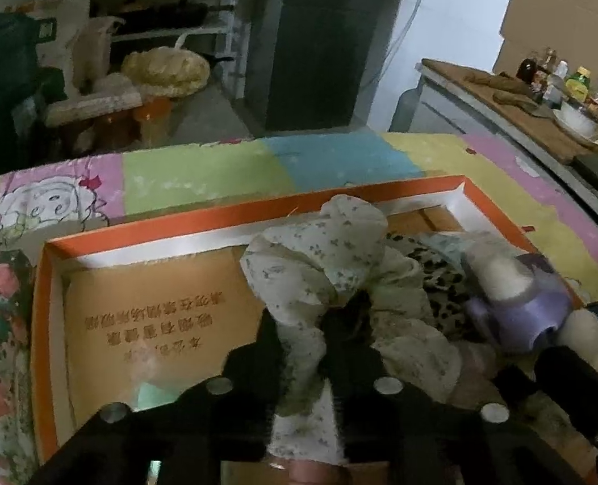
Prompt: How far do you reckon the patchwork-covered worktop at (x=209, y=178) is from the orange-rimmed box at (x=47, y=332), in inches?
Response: Roughly 6.7 inches

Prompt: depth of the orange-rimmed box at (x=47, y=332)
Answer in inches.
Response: Roughly 5.0 inches

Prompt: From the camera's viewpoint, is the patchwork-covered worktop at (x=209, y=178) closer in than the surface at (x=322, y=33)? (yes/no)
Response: Yes

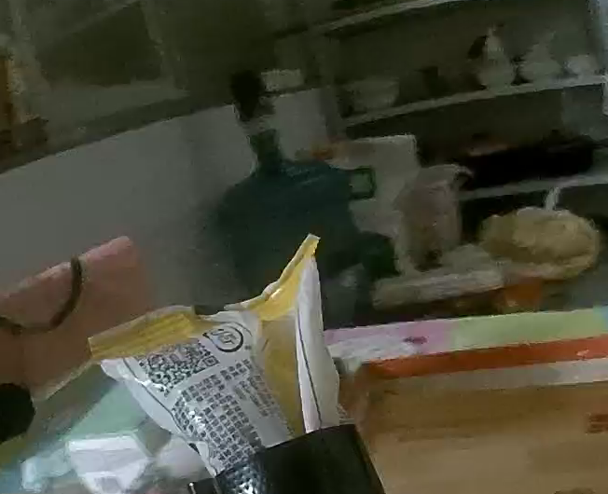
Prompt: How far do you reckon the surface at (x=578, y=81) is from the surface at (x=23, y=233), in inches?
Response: Roughly 69.1 inches

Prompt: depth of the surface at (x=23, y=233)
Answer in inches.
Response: Roughly 27.5 inches

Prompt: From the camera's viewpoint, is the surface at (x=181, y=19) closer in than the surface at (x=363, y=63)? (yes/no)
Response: Yes

